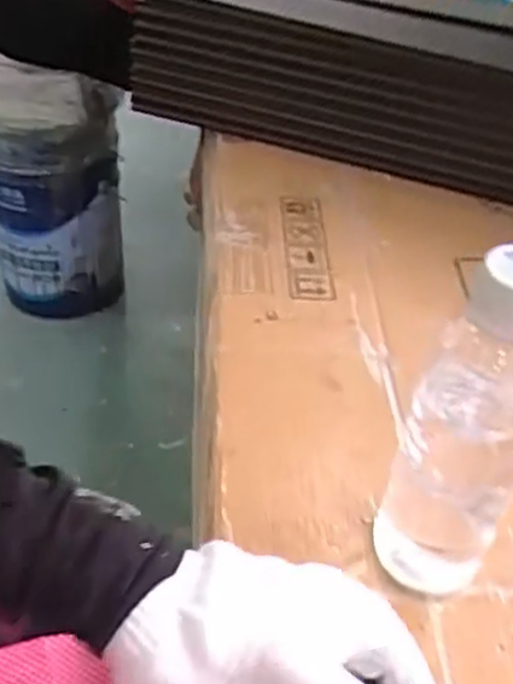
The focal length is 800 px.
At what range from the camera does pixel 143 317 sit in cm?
161.1

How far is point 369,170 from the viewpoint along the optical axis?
2.243 ft

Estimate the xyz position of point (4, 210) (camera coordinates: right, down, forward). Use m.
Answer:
(-0.462, -0.238, 1.482)

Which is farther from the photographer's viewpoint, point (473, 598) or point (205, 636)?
point (473, 598)

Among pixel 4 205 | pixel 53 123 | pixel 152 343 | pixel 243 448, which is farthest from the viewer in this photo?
pixel 152 343

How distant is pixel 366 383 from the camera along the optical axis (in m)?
0.516

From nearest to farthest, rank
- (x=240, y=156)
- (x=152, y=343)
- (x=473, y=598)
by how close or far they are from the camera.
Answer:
(x=473, y=598) → (x=240, y=156) → (x=152, y=343)

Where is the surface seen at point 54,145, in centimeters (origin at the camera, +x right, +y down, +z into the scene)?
(-33.2, -32.0, 134.2)

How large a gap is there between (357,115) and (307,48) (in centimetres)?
6.4

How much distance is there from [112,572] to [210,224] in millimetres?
384

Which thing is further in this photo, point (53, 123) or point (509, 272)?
point (53, 123)

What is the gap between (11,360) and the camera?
1.659 m

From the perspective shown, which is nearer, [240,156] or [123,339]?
[240,156]

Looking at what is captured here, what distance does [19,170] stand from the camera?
137.9 cm

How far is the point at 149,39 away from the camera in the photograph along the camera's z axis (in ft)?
2.275

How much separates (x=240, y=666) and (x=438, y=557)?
13.2 cm

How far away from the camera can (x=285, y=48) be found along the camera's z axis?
0.646 meters

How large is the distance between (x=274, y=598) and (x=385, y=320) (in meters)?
0.261

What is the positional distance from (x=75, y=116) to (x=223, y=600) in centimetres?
109.5

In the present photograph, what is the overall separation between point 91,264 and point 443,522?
1235mm

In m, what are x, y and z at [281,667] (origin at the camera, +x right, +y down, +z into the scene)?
(0.010, 0.130, 0.305)

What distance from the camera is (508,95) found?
586mm

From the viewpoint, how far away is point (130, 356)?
5.330ft
